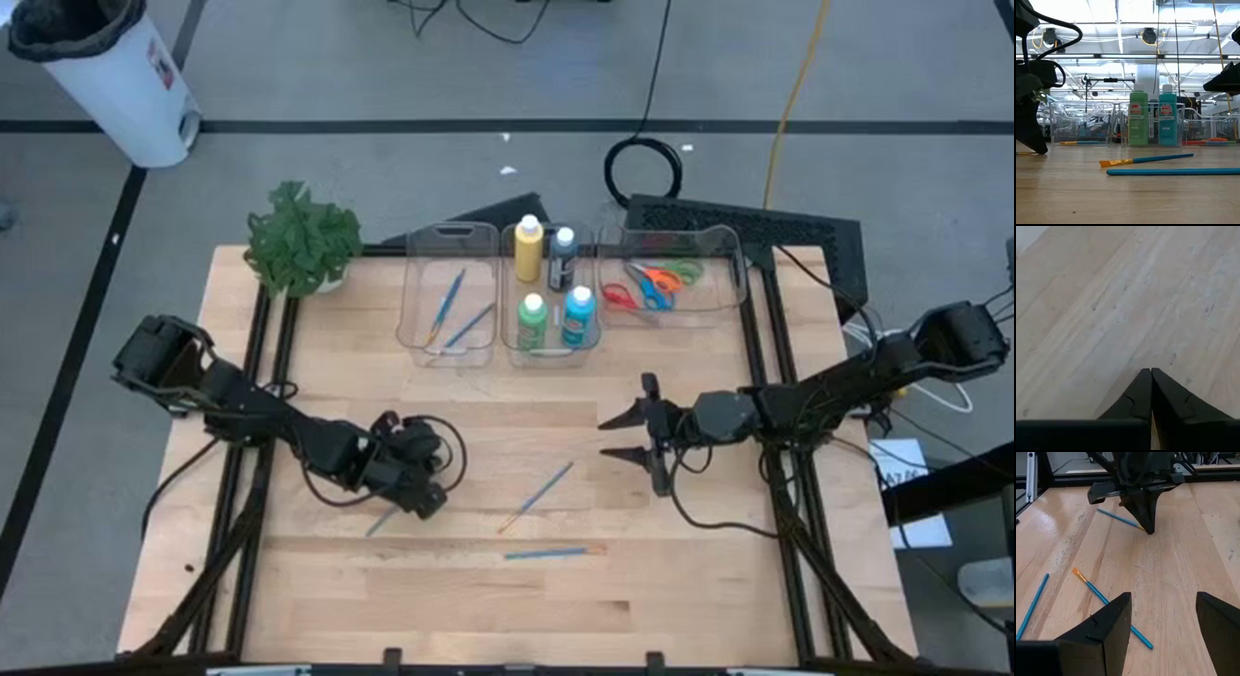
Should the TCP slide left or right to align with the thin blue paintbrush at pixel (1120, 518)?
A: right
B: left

B

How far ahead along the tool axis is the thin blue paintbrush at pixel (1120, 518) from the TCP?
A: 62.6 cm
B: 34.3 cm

B

